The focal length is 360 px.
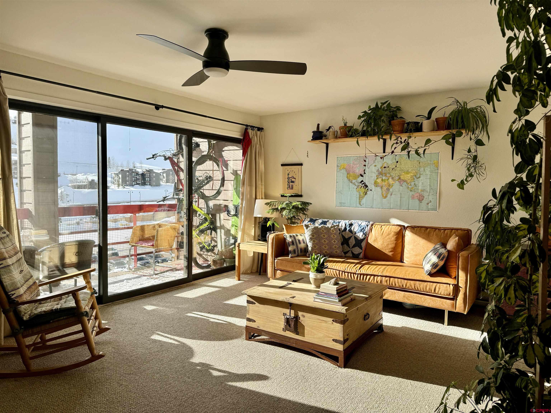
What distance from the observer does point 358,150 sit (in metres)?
5.08

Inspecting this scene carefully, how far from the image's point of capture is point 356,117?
200 inches

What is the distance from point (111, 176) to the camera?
13.5ft

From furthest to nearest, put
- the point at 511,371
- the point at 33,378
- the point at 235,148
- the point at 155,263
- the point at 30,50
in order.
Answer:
the point at 235,148 > the point at 155,263 > the point at 30,50 > the point at 33,378 > the point at 511,371

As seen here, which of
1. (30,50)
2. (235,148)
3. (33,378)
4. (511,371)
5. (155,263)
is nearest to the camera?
(511,371)

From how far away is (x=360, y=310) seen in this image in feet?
9.67

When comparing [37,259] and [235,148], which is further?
[235,148]

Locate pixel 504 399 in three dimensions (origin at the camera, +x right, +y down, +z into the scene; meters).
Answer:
(0.63, 0.54, 1.00)

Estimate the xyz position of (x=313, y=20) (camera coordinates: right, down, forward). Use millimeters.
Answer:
(273, -1340, 2586)

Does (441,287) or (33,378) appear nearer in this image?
(33,378)

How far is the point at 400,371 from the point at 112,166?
3585 mm

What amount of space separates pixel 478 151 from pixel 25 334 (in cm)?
471

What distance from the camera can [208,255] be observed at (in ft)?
17.7

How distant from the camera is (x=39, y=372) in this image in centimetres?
251

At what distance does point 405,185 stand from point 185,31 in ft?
10.8

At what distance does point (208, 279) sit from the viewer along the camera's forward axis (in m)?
5.30

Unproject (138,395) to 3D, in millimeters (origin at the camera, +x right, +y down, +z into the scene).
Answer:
(-886, 1217, 2312)

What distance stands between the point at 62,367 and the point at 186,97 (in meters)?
3.48

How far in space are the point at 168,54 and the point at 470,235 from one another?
3627 mm

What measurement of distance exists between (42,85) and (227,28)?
2007 mm

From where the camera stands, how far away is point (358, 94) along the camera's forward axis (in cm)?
464

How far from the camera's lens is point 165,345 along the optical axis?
305 centimetres

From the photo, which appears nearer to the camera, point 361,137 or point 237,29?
point 237,29
